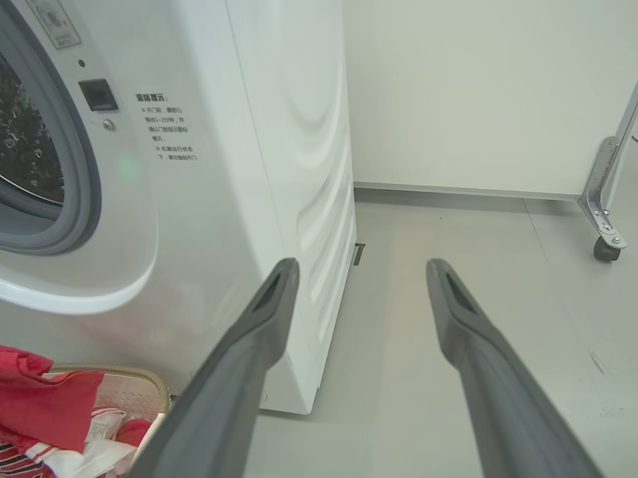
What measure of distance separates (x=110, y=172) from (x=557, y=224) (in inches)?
38.44

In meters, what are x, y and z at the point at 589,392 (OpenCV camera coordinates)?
(0.433, 0.246, 0.465)

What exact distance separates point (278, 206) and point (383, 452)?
384 mm

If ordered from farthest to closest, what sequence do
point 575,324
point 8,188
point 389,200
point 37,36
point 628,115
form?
point 389,200, point 628,115, point 575,324, point 8,188, point 37,36

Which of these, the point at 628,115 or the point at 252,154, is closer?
the point at 252,154

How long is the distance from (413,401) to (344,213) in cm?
38.1

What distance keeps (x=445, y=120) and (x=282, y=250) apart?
0.621 meters

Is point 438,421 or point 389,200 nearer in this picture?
point 438,421

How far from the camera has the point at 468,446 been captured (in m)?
0.431

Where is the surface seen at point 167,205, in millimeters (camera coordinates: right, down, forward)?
(-123, -27, 277)

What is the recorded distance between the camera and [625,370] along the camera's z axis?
1.591 ft

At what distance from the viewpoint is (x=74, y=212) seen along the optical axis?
333mm

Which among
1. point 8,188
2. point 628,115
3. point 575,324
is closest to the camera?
point 8,188

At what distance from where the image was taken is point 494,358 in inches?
2.74

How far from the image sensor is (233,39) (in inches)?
9.66

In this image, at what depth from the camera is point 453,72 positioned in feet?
2.356

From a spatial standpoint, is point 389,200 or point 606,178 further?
point 389,200

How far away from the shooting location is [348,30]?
0.731 metres

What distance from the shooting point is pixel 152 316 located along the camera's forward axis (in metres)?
0.384

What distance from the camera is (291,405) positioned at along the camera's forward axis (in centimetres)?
46.6

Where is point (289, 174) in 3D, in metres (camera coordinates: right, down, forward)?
(-0.033, -0.070, 0.365)

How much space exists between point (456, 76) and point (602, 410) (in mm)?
697

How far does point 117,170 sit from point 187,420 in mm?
291
